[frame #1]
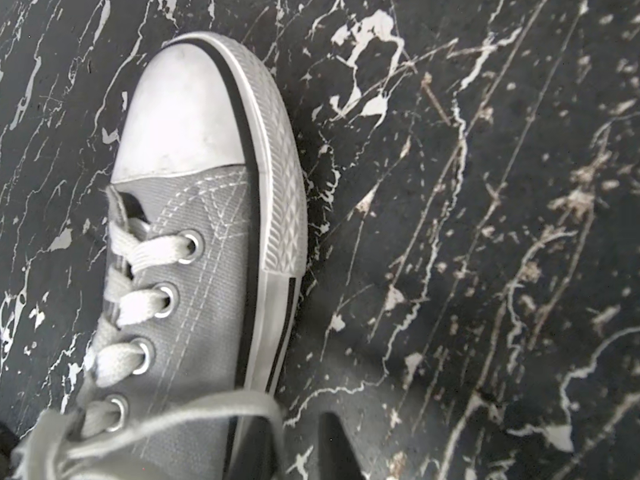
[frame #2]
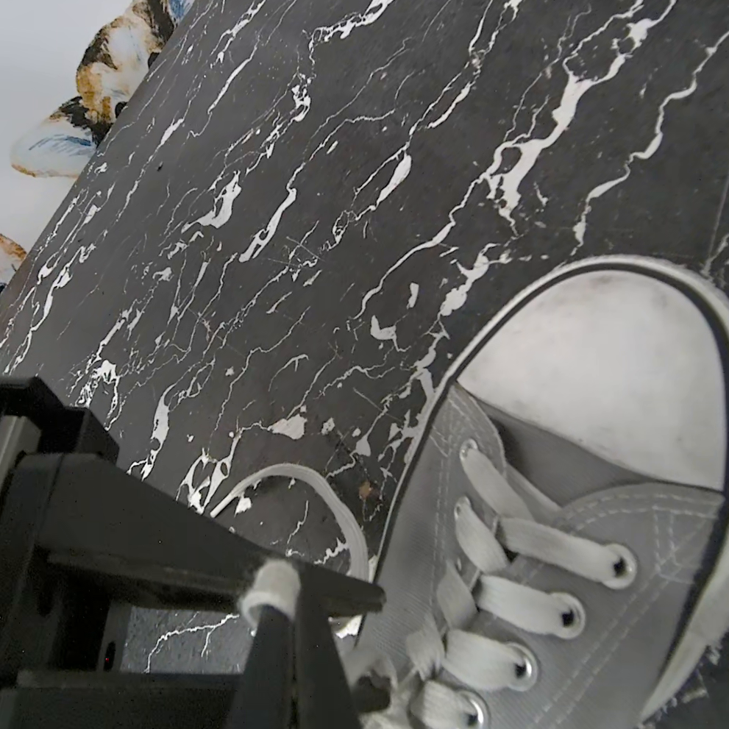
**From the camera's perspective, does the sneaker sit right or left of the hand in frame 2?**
right

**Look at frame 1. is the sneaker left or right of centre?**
left

